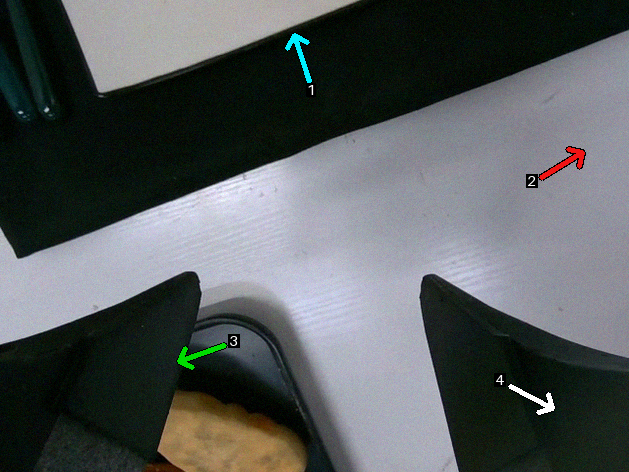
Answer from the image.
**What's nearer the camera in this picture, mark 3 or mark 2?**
Closer: mark 3

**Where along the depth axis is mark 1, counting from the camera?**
8.2 inches, roughly.

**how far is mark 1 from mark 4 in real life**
Around 8.1 inches, point to point.

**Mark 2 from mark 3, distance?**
The distance is about 9.8 inches.

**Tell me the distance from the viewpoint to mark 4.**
Approximately 2.5 inches.

